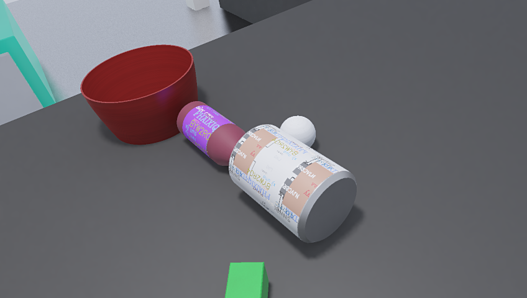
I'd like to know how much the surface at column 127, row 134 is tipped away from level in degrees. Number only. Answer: 78
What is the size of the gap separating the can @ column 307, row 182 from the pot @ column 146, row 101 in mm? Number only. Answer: 139
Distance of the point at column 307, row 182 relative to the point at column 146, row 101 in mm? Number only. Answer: 240
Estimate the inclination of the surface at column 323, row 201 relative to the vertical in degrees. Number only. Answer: 0
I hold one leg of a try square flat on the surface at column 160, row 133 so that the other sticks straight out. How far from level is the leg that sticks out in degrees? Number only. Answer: 13
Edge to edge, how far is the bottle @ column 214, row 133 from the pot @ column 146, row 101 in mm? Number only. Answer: 13
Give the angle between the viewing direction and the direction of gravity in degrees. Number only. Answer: 50
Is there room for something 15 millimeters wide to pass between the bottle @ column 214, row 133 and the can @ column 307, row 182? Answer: No.
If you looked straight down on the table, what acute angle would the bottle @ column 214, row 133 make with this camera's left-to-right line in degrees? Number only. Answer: 51
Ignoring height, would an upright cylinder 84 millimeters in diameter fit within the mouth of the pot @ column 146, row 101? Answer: Yes.
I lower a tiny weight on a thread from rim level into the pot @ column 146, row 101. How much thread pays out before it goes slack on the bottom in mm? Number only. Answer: 74
